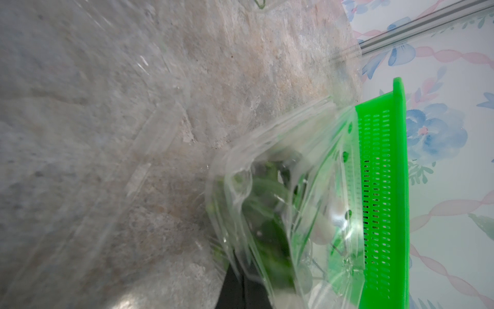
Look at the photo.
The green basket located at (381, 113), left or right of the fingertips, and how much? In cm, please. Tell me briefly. For the green basket located at (381, 113): 21.1 cm right.
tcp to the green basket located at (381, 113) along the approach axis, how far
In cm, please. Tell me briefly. 20.0 cm from the fingertips.
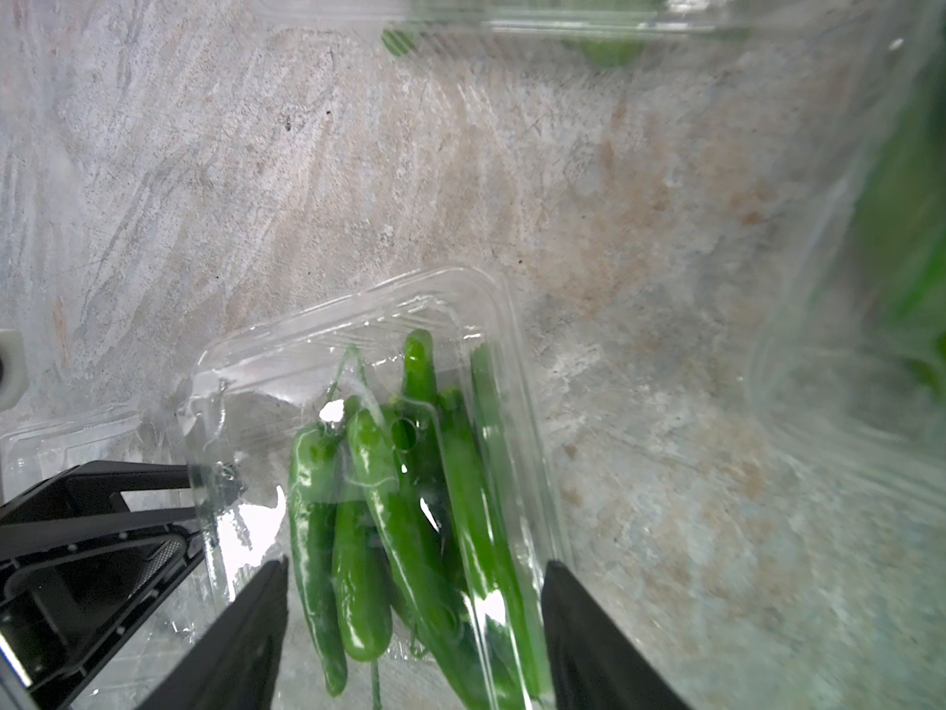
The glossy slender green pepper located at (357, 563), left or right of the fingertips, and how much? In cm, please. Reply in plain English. For the glossy slender green pepper located at (357, 563): 2.7 cm left.
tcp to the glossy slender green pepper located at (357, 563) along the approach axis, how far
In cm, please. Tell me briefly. 3.8 cm from the fingertips.
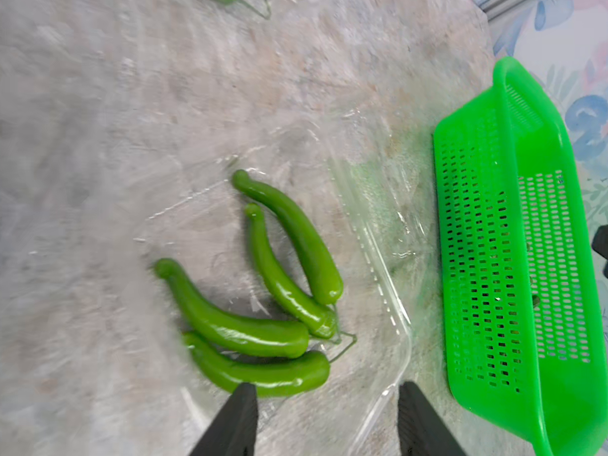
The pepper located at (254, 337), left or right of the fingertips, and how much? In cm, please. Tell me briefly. For the pepper located at (254, 337): 4.1 cm left.
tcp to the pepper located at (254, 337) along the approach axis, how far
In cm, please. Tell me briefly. 7.3 cm from the fingertips.
